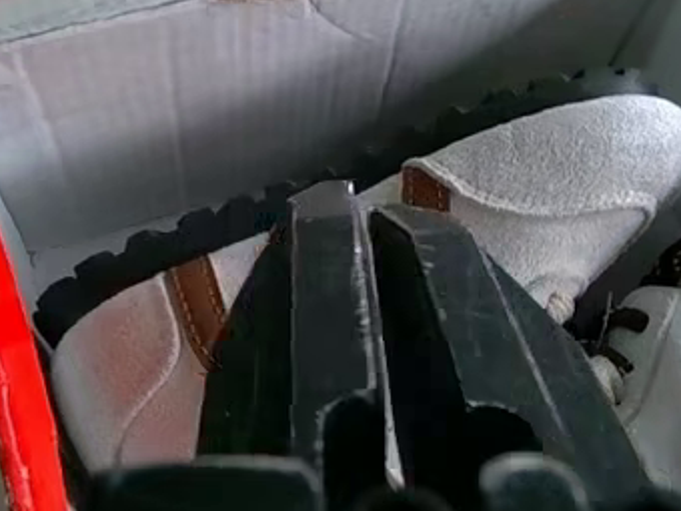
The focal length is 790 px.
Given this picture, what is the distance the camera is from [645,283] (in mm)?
201

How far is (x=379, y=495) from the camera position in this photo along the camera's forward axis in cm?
6.4

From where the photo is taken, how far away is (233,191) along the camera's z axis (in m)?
0.211

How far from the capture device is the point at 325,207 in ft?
0.292

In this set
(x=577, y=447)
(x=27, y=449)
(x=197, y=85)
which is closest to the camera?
(x=577, y=447)

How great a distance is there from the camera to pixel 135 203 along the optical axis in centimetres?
19.8

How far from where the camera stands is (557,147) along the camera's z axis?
6.69 inches

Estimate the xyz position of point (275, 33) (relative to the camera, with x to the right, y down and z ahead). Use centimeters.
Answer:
(-1.4, -4.7, 16.3)

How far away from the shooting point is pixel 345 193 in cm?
9.4

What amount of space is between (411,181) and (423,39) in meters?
0.035

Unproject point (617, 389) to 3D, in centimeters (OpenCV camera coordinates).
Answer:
(5.7, 2.7, 16.8)

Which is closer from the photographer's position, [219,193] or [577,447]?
[577,447]

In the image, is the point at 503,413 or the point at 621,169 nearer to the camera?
the point at 503,413

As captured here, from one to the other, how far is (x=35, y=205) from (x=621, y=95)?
0.137 m

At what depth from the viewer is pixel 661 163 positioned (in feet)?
0.555

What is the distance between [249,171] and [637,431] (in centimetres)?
10.8

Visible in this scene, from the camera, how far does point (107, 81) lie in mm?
156

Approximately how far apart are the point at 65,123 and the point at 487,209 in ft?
0.297

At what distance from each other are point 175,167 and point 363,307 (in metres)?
0.126

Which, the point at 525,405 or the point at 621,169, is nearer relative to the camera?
the point at 525,405

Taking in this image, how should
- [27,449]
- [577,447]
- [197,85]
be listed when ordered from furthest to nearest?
1. [197,85]
2. [27,449]
3. [577,447]

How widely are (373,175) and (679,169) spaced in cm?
6.8

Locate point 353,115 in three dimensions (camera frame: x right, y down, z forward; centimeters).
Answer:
(0.3, -3.5, 19.6)
